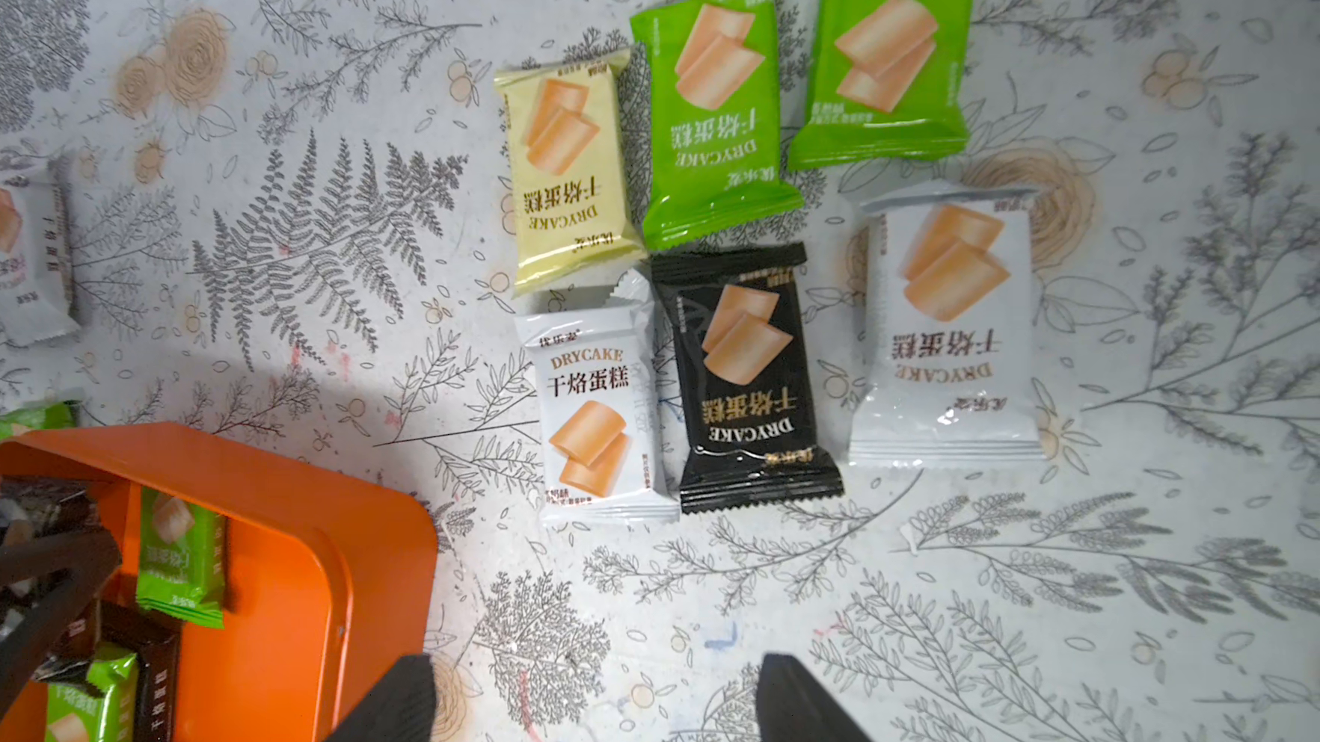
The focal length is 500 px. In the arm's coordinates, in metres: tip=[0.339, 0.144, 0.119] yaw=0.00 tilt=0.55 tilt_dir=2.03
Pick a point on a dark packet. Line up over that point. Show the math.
Dark packet: pixel (152, 686)
Where the gripper would land: (668, 542)
Gap right in the picture ≈ -0.249 m
Gap up in the picture ≈ -0.079 m
Picture right, in the arm's axes = (cos(yaw), sin(yaw)) = (cos(0.00), sin(0.00)) = (1.000, 0.000)
Picture up, in the arm's axes = (-sin(yaw), cos(yaw)) = (0.000, 1.000)
Move = gap right · picture right + gap up · picture up = -0.249 · (1.000, 0.000) + (-0.079) · (0.000, 1.000) = (-0.249, -0.079) m
Goal = tip + move = (0.339, 0.144) + (-0.249, -0.079) = (0.090, 0.065) m
Distance to move = √((-0.249)² + (-0.079)²) = 0.261 m
Lined up to begin with (within 0.02 m)? 0.261 ≥ 0.02, so no
